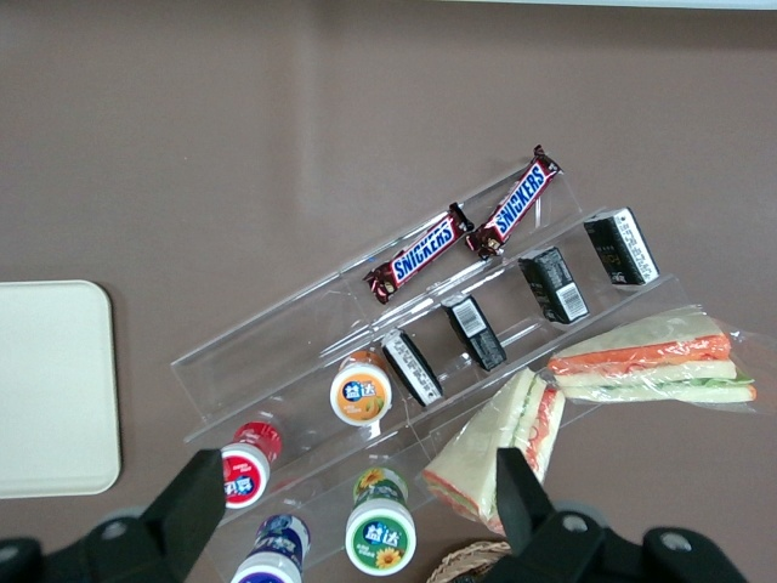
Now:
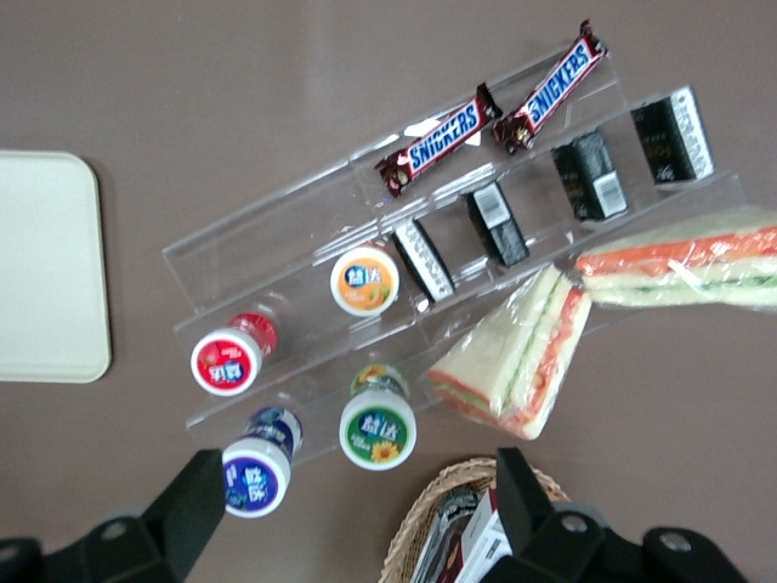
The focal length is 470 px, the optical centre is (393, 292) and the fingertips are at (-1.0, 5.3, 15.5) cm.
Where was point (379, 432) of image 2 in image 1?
[382, 539]
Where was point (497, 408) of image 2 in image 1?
[485, 513]
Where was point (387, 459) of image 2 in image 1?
[391, 564]
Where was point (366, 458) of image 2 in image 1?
[371, 565]
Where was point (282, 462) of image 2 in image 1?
[293, 573]
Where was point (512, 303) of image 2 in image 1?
[493, 407]
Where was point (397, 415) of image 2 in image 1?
[397, 523]
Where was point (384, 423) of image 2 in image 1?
[386, 530]
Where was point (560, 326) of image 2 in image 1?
[537, 425]
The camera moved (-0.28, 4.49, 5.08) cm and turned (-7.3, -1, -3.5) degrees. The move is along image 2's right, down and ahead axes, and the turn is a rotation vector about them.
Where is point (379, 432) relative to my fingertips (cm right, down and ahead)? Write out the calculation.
Match in image 1: (382, 539)
Lens distortion: small, but there's too little parallax to triangulate reliably
Depth by eye ~ 33.1 cm
Right of the camera = (x - centre x) * depth / focal length = (379 - 393) * 33.1 / 470 = -1.0 cm
Down from the camera = (y - centre y) * depth / focal length = (432 - 292) * 33.1 / 470 = 9.9 cm
From the fingertips = (right, down, depth) - fingertips = (-1.0, 9.9, 33.1) - (-1.0, 5.3, 15.5) = (0.0, 4.6, 17.6) cm
Is that point where the fingertips would close? no
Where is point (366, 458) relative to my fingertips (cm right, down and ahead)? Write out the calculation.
Match in image 1: (371, 565)
Lens distortion: small, but there's too little parallax to triangulate reliably
Depth by eye ~ 33.5 cm
Right of the camera = (x - centre x) * depth / focal length = (366 - 393) * 33.5 / 470 = -1.9 cm
Down from the camera = (y - centre y) * depth / focal length = (458 - 292) * 33.5 / 470 = 11.8 cm
From the fingertips = (right, down, depth) - fingertips = (-1.9, 11.8, 33.5) - (-1.0, 5.3, 15.5) = (-0.9, 6.5, 18.0) cm
Is that point where the fingertips would close? no
